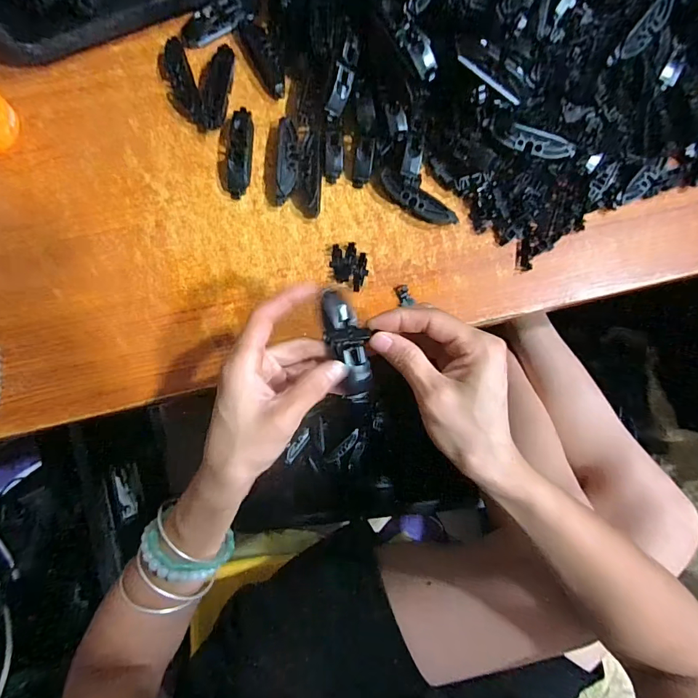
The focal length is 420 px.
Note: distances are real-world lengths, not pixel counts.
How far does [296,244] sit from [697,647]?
0.40 meters

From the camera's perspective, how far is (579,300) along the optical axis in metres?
0.38

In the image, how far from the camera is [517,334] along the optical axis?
54.4cm

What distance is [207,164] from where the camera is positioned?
15.00 inches

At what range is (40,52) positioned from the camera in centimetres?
37.1

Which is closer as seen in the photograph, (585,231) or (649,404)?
(585,231)

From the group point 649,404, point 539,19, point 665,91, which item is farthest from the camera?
point 649,404

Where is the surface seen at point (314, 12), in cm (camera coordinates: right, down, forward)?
(-3.0, -28.7, 35.5)

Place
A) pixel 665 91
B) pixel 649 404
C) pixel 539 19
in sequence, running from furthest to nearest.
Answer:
pixel 649 404 → pixel 665 91 → pixel 539 19

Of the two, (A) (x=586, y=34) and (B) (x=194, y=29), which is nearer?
(A) (x=586, y=34)

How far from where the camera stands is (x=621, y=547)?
10.45 inches

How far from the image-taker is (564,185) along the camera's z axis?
372 mm

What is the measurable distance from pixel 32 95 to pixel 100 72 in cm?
6.3

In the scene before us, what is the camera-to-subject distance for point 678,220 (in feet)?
1.27

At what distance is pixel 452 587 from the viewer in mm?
355

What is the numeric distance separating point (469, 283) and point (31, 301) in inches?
15.15

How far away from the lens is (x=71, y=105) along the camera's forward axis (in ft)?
1.25

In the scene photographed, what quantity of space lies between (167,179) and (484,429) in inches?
13.48

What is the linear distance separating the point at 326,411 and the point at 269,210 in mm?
450

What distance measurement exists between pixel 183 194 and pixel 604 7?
387mm

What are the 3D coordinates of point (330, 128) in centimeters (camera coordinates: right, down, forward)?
(-1.6, -19.5, 36.9)

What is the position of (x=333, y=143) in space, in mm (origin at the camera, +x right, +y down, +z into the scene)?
(-13, -182, 370)
